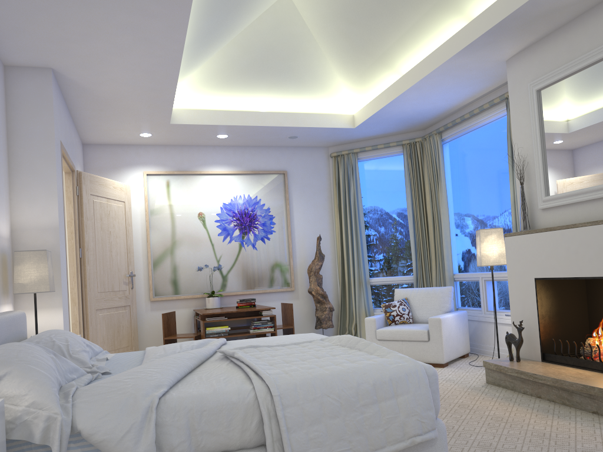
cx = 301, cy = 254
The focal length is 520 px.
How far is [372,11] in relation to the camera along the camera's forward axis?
4302mm

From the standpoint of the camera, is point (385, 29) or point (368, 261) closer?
point (385, 29)

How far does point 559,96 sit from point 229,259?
3.80 m

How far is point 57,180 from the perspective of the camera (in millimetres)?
3706

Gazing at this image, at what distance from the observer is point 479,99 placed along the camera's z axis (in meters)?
5.05

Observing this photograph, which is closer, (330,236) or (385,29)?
(385,29)

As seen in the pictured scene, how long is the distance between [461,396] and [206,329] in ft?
8.39

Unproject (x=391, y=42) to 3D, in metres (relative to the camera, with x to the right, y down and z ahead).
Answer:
(0.79, -1.85, 4.55)

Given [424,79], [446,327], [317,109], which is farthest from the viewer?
[317,109]

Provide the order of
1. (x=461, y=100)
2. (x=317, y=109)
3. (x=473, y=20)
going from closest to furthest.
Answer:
(x=473, y=20), (x=461, y=100), (x=317, y=109)

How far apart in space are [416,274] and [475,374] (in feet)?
6.12

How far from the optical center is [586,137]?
342 centimetres

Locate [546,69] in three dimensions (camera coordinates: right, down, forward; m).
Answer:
(1.75, -1.32, 3.74)

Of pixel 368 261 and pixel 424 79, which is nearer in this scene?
pixel 424 79

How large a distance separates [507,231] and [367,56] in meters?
2.10

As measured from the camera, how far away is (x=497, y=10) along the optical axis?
346 centimetres

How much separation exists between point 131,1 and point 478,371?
3.76 m

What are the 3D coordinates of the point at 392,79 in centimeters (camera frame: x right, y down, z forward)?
(88, -169, 505)

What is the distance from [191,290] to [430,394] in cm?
426

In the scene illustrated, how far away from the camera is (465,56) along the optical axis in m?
3.98

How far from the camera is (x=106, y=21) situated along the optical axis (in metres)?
3.11

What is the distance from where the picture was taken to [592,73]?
11.0ft

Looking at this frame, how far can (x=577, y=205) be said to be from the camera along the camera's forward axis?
11.6ft
